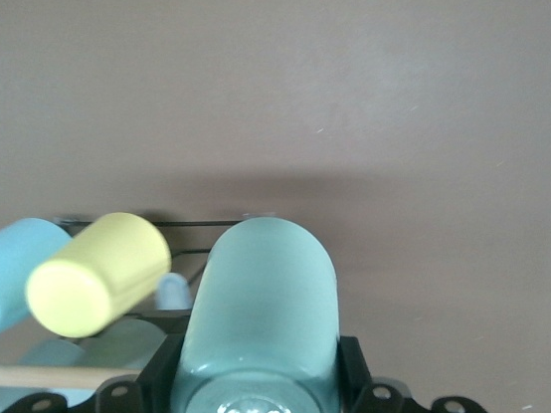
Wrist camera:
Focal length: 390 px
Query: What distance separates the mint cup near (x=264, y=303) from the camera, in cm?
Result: about 14.9 centimeters
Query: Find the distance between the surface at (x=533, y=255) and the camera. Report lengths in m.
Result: about 0.370 meters
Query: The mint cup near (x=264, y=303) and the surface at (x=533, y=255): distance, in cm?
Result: about 34.3 centimeters
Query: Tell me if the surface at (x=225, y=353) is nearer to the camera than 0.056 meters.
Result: no
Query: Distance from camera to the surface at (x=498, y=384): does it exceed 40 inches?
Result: no
